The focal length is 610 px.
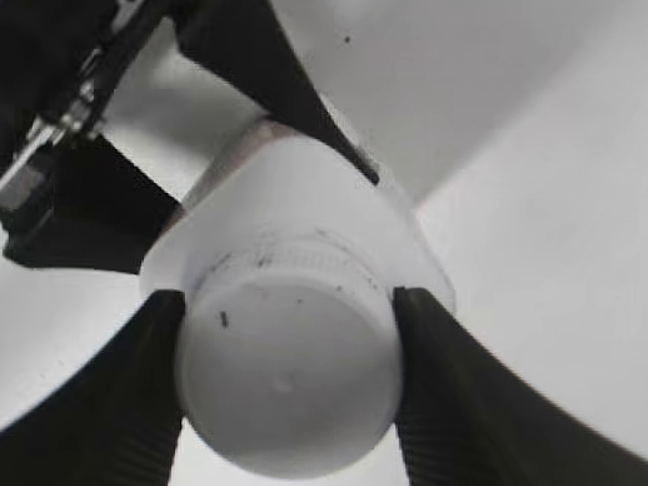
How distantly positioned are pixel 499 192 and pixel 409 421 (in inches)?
5.15

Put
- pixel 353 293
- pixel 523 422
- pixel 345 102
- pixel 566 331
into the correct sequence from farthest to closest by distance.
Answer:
pixel 566 331
pixel 345 102
pixel 353 293
pixel 523 422

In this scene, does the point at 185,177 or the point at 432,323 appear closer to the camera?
the point at 432,323

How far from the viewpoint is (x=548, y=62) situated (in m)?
0.20

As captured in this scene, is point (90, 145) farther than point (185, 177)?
No

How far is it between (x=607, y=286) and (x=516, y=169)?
5.7 centimetres

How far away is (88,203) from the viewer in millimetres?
157

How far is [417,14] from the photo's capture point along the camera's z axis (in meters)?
0.20

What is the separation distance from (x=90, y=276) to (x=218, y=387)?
0.491 ft

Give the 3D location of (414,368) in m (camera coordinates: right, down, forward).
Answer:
(0.015, 0.020, 0.102)

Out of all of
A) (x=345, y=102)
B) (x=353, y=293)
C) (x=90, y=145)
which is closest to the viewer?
(x=353, y=293)

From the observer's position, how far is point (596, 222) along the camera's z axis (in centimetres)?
22.4

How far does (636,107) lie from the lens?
8.22 inches

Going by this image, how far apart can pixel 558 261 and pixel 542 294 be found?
0.047 feet

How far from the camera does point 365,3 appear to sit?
7.75 inches

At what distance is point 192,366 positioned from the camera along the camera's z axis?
0.333ft

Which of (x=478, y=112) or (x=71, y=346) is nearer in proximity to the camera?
(x=478, y=112)

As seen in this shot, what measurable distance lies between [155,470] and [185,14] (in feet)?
0.30

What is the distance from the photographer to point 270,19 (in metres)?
0.14

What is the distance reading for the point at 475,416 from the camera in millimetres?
78

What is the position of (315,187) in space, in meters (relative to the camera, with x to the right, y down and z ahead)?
(-0.002, -0.011, 0.122)

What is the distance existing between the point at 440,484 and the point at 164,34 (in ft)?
0.55

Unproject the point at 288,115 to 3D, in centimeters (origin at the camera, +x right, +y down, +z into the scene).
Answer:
(-0.9, -3.2, 15.3)
